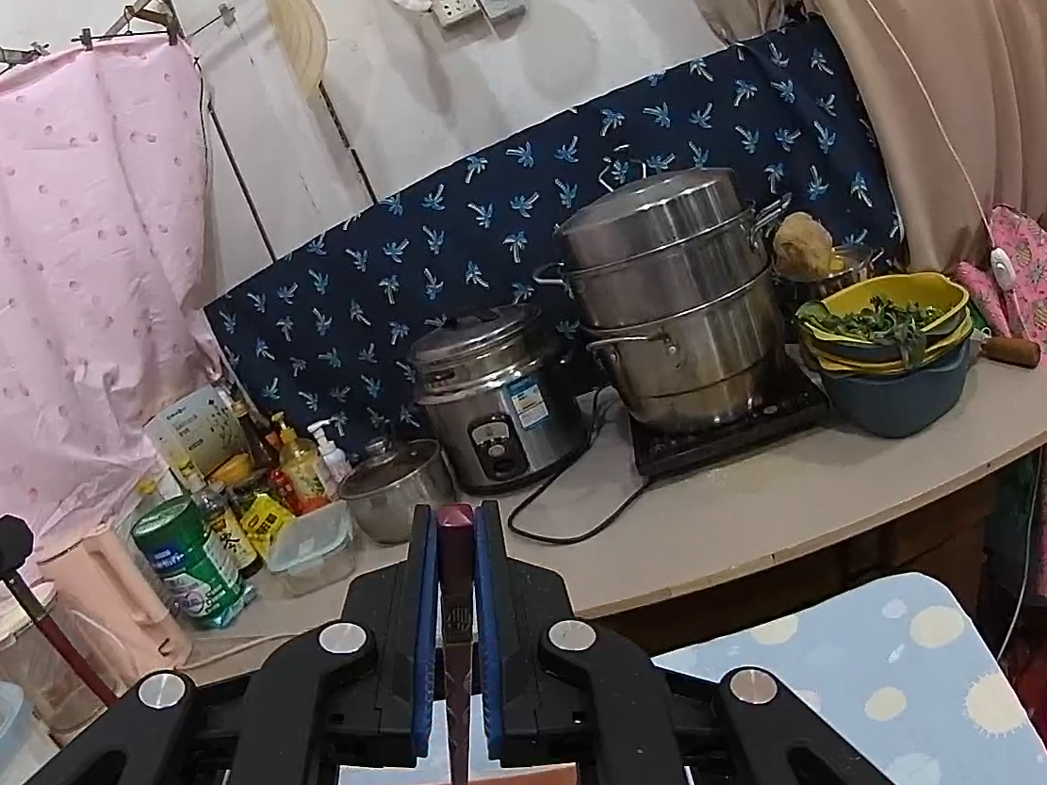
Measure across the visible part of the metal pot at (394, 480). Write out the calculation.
Actual span ≈ 18.3 cm
Opposite edges: (355, 520), (439, 448)
Span in the image = sqrt((439 - 355)^2 + (520 - 448)^2) = 111 px
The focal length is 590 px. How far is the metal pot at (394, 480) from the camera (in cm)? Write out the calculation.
Distance = focal length * actual span / span in the image = 590 * 18.3 / 111 = 97.3 cm
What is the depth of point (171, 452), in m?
1.10
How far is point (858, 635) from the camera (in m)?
0.39
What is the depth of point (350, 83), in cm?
114.1
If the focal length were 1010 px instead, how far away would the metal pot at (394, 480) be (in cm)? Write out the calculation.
Distance = focal length * actual span / span in the image = 1010 * 18.3 / 111 = 166.5 cm
